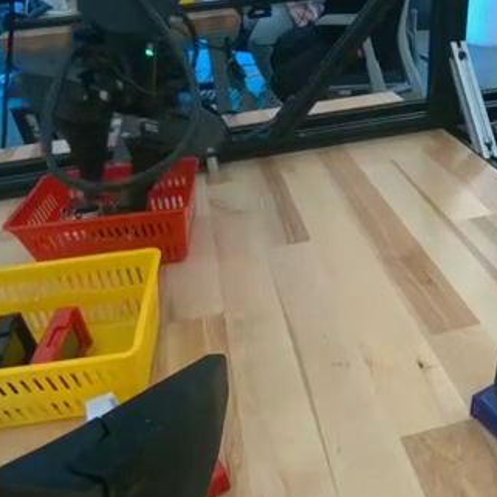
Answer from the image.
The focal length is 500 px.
On a round trip from its current spot to the blue block @ (485, 409) and back, does the gripper's return leg head left in the camera view? yes
Splitting the image down the middle and listing items per half, on which half's list, right or left, does the blue block @ (485, 409) not appear? left
